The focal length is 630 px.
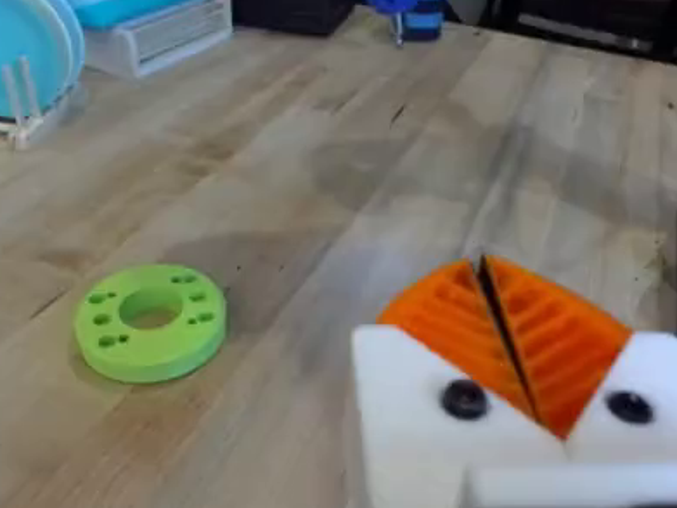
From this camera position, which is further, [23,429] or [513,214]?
[513,214]

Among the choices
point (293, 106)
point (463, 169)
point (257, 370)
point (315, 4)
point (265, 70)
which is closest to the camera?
point (257, 370)

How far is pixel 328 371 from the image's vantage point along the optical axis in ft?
1.262

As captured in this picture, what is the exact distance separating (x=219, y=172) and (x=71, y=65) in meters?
0.174

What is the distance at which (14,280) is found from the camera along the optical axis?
0.431m

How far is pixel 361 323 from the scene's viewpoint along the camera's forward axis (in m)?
0.419

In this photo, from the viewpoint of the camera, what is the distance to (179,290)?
1.325 feet

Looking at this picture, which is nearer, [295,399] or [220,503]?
[220,503]

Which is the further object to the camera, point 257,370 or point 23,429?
point 257,370

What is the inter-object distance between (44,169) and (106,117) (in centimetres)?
10.9

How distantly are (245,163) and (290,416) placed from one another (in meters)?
0.287

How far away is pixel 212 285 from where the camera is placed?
0.410 metres

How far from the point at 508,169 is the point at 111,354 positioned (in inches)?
15.87

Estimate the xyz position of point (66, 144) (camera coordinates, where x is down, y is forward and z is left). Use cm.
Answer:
(-10.2, 58.1, 25.3)

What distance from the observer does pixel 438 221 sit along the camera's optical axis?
52.3 centimetres

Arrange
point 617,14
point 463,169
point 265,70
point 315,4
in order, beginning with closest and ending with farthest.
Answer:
point 463,169
point 265,70
point 315,4
point 617,14

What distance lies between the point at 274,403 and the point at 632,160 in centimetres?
46.2

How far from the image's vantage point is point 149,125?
0.622 metres

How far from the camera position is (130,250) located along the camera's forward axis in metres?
0.463

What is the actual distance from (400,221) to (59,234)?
26.6 cm

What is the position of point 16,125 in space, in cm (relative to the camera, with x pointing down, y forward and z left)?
(-12.1, 59.0, 30.5)

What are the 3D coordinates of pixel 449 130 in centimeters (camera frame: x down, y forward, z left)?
(-12.9, 65.7, -11.6)

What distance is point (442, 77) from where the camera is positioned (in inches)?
30.48
